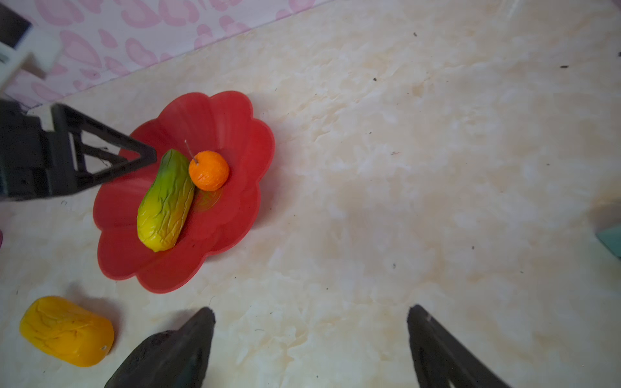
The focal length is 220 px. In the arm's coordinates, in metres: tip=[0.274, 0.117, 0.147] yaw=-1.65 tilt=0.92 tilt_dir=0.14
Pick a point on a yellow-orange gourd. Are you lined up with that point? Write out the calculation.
Yellow-orange gourd: at (68, 332)
Spot straight below the gripper: (344, 306)
Error right in the image ≈ -0.301 m
Error up in the image ≈ -0.023 m
Image right, in the arm's axes = (cos(yaw), sin(yaw)) = (cos(-1.65), sin(-1.65)) = (-0.079, -0.997)
Image up, in the arm's axes = (-sin(yaw), cos(yaw)) = (0.997, -0.079)
Move = error right × image right + error up × image up = -0.301 × (-0.079, -0.997) + (-0.023) × (0.997, -0.079) = (0.001, 0.302) m
New position = tip + move = (0.274, 0.117) + (0.001, 0.302) = (0.275, 0.419) m
Distance to move = √(0.001² + 0.302²) = 0.302 m
Lined up (within 0.02 m)? 0.302 ≥ 0.02, so no
